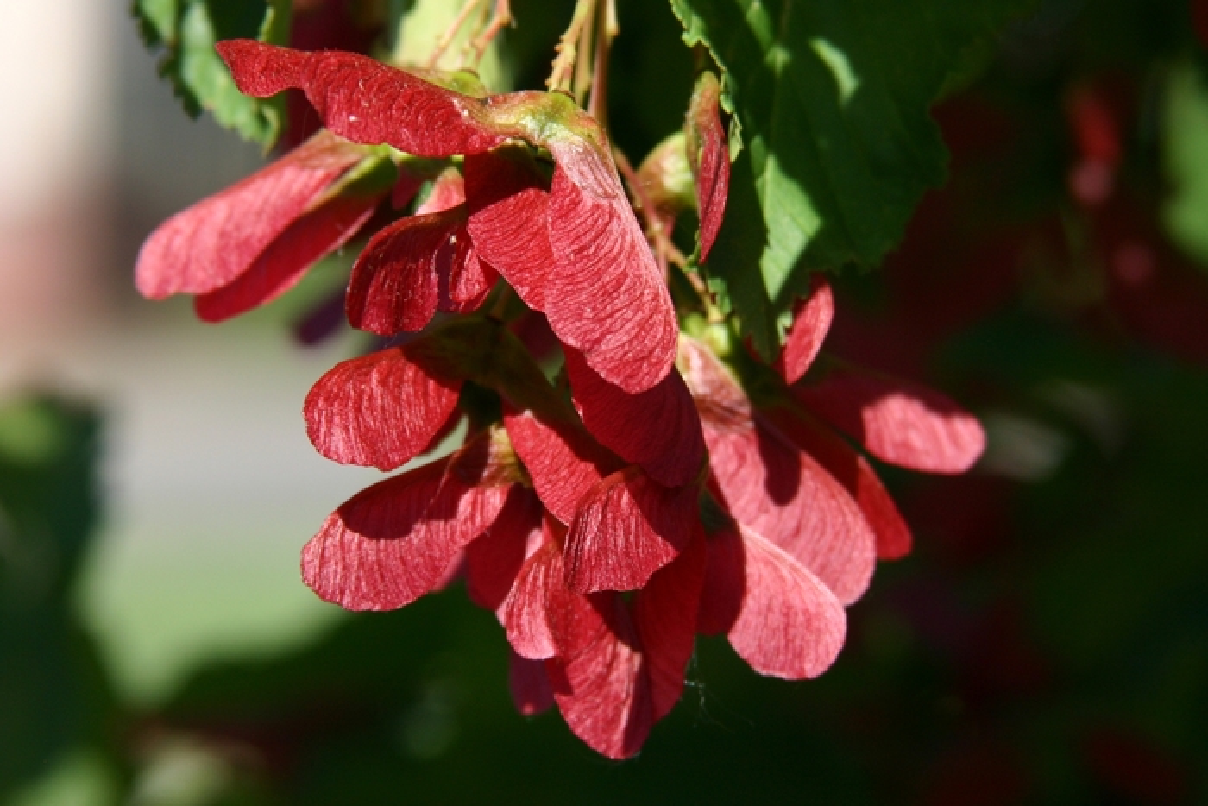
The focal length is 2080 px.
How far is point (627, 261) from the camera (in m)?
0.150
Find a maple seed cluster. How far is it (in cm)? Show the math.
Position in the image: (578, 447)
Opposite edges: (220, 47), (841, 641)
Size in pixels = √((841 − 220)² + (641 − 47)²) = 859 px
True size ≈ 6.6 cm
Distance = focal length × true size ÷ size in pixels = 2080 × 6.6 ÷ 859 = 16.0 cm
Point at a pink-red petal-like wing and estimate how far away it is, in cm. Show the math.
Position in the image: (364, 99)
Opposite edges: (216, 47), (503, 140)
Size in pixels = √((503 − 216)² + (140 − 47)²) = 302 px
True size ≈ 2.2 cm
Distance = focal length × true size ÷ size in pixels = 2080 × 2.2 ÷ 302 = 15.2 cm
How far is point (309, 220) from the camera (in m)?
0.176
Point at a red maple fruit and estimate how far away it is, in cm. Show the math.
Position in the image: (501, 202)
Opposite edges: (232, 40), (677, 330)
Size in pixels = √((677 − 232)² + (330 − 40)²) = 531 px
True size ≈ 3.9 cm
Distance = focal length × true size ÷ size in pixels = 2080 × 3.9 ÷ 531 = 15.3 cm
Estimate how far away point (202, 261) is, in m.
0.173
